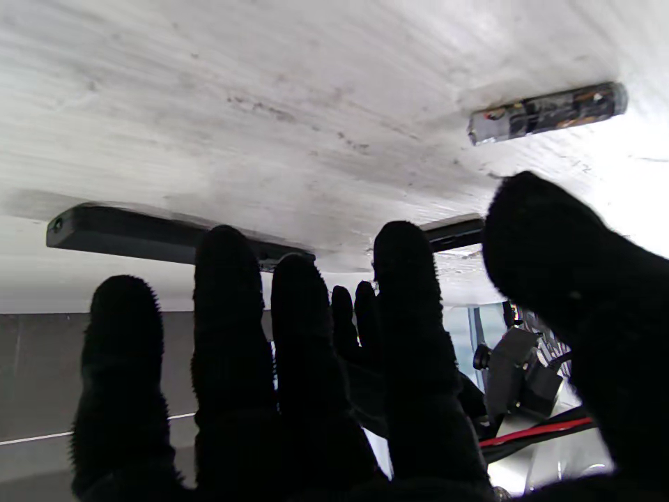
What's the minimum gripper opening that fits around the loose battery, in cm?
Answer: ~1.1 cm
